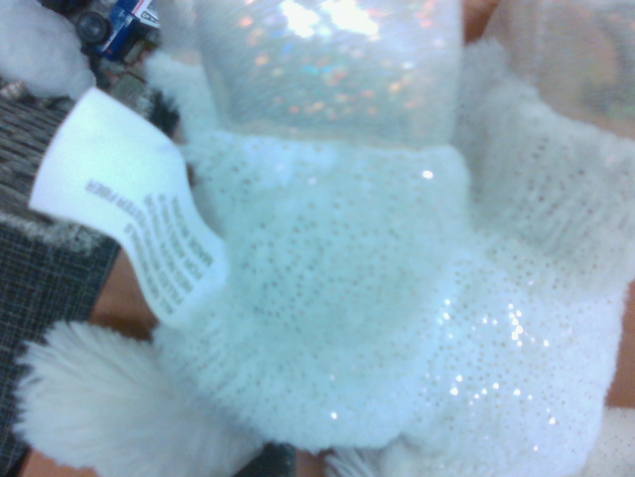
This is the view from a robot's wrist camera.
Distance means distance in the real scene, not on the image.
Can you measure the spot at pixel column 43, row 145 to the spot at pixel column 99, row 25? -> Straight line: 15.0 cm.
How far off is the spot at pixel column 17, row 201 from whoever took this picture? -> Maybe 28.2 cm.
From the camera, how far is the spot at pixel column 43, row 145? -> It's about 39.8 cm away.
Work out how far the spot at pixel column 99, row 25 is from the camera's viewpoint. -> 49.7 cm, roughly.
